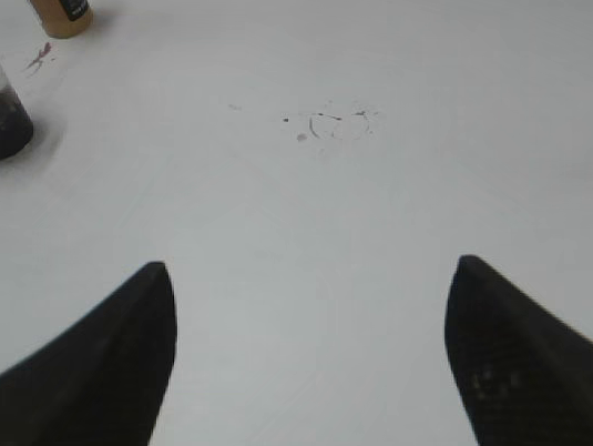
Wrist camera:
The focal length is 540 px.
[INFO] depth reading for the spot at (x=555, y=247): 358 mm
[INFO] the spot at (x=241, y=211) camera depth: 406 mm
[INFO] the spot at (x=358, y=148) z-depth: 424 mm
